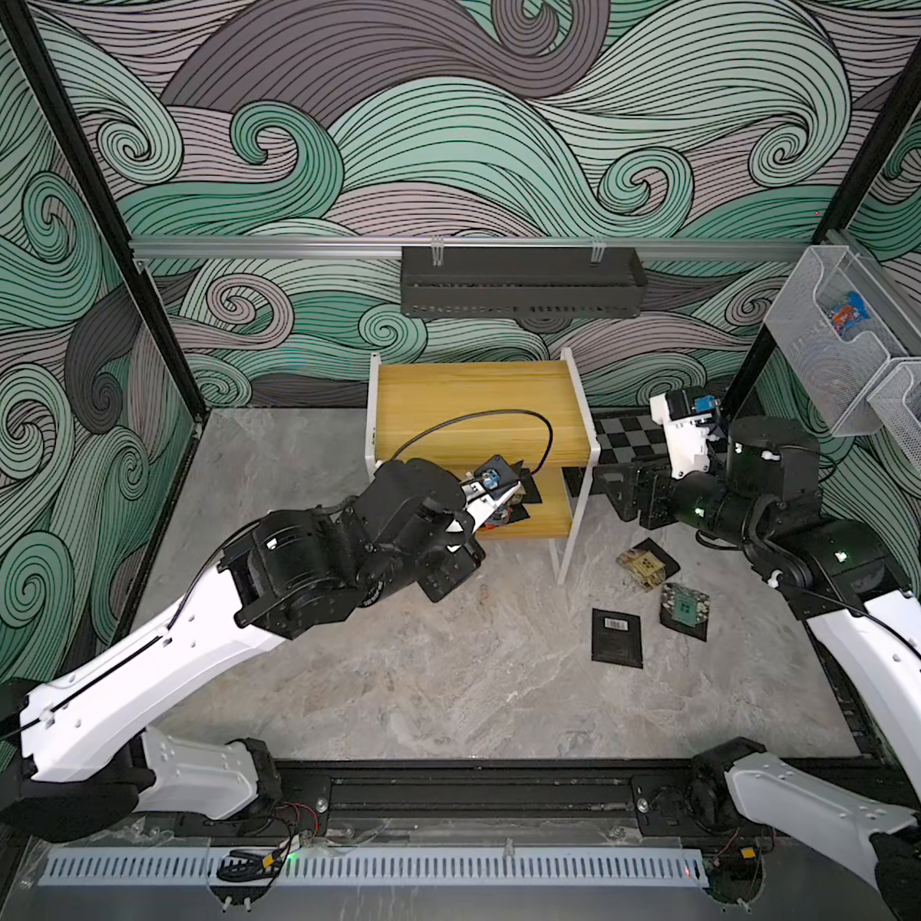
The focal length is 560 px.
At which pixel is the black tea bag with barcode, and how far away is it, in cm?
(616, 637), 90.4 cm
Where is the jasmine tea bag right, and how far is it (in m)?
(685, 610), 0.929 m
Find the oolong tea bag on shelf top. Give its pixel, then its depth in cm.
(642, 568), 97.6 cm
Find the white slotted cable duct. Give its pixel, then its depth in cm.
(546, 863), 71.0 cm
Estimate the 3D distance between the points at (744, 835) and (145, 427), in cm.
115.7
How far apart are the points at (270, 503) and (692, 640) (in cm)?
78.6
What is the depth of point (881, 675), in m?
0.414
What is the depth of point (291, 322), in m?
1.121
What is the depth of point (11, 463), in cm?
73.5
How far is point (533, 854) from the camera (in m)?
0.717
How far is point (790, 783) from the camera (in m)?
0.573
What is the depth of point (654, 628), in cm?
91.7
